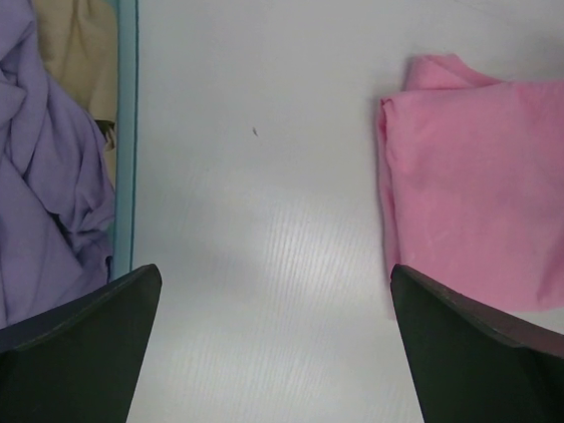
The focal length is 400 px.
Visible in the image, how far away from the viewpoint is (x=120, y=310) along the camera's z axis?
0.112 m

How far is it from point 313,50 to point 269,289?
0.672 ft

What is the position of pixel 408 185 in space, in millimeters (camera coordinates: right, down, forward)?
(105, -21, 328)

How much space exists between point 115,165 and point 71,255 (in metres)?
0.088

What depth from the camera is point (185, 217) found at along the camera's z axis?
1.041 ft

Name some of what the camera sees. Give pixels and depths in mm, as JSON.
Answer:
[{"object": "pink t-shirt", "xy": [487, 213], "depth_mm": 345}, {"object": "tan cloth", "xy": [76, 42], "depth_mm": 275}, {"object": "lavender t-shirt", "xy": [15, 173], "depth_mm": 252}]

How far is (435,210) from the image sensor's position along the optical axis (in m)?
0.334

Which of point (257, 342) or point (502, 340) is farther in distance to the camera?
point (257, 342)

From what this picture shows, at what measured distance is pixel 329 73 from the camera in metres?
0.340

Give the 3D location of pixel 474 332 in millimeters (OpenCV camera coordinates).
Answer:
(43, 27, 86)

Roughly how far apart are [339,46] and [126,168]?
0.212 metres

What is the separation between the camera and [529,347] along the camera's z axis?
7.2cm

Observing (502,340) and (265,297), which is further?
(265,297)

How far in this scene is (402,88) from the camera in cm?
35.3

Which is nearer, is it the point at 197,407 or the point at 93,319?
the point at 93,319

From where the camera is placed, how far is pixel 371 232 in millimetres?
346

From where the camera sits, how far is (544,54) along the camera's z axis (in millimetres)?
380

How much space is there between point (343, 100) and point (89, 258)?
0.791 feet
